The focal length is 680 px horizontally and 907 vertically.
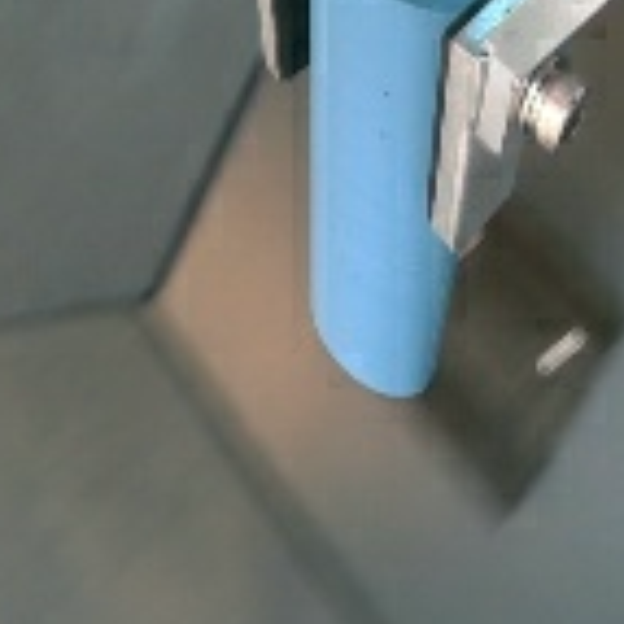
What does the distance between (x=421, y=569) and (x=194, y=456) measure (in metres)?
0.18

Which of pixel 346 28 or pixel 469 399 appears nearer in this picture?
pixel 346 28

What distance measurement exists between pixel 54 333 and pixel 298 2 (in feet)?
1.51

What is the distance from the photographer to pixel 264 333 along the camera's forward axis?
0.51 metres

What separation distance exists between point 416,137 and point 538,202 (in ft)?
0.97

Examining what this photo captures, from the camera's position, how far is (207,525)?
49.0 centimetres

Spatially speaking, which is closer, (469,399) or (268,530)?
(469,399)

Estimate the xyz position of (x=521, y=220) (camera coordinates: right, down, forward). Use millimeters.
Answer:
(128, -42, 406)

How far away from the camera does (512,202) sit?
0.41 m

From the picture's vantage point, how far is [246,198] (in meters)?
0.51

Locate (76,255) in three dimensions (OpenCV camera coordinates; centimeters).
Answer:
(-18.3, -3.4, 54.0)

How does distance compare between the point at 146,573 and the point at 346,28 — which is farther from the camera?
the point at 146,573

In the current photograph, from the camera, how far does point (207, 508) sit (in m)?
0.49

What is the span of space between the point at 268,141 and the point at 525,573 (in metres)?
0.28

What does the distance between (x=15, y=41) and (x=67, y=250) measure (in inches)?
4.88

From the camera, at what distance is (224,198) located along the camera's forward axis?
0.52 metres

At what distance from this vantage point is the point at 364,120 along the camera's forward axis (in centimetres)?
12.9

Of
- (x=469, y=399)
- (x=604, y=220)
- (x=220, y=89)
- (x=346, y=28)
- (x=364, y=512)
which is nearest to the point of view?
(x=346, y=28)

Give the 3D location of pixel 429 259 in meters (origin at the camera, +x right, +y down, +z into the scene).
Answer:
(0.026, -0.009, 0.151)

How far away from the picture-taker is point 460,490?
43.2cm

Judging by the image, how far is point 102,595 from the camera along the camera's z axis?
1.546 ft

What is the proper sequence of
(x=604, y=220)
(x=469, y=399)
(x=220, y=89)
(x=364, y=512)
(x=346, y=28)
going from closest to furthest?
(x=346, y=28) < (x=604, y=220) < (x=469, y=399) < (x=364, y=512) < (x=220, y=89)

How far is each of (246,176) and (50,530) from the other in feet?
0.76
